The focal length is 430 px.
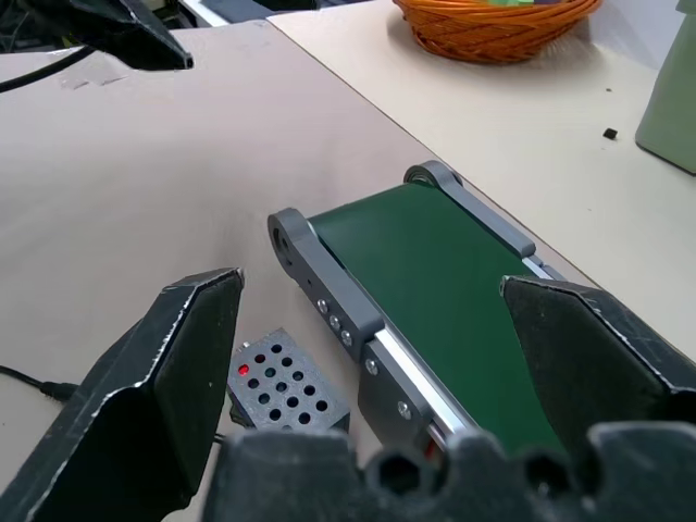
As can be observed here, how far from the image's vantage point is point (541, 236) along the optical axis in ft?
1.04

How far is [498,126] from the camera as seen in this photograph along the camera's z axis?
42.7 centimetres

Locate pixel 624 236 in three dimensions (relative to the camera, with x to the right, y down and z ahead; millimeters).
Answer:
(212, -17, 320)

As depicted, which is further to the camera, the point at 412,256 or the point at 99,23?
the point at 412,256

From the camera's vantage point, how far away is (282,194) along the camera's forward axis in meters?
0.34

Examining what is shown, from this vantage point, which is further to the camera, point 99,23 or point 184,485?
point 99,23

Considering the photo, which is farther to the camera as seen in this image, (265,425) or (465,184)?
(465,184)

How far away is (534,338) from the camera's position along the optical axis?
89mm

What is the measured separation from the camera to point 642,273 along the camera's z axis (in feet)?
0.96

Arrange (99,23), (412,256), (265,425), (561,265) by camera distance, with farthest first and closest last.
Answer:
1. (561,265)
2. (412,256)
3. (265,425)
4. (99,23)

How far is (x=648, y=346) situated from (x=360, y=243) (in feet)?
0.53

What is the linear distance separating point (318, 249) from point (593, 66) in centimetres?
52.6

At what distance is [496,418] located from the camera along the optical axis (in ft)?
0.52

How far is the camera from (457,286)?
20.3 centimetres

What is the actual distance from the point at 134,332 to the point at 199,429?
2.0 cm

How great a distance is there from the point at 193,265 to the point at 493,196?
23.6 centimetres

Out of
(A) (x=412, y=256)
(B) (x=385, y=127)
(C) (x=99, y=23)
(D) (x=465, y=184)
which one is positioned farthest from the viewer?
(B) (x=385, y=127)

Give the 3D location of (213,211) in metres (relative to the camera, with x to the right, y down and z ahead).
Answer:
(-0.096, -0.035, 0.321)

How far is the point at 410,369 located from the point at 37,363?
0.662ft

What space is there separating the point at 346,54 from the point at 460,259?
41.1 centimetres

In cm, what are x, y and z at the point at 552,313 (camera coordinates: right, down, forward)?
(4.0, 1.0, 8.2)

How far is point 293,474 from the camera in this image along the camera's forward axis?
4.5 centimetres

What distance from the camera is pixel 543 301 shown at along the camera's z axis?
0.280 feet
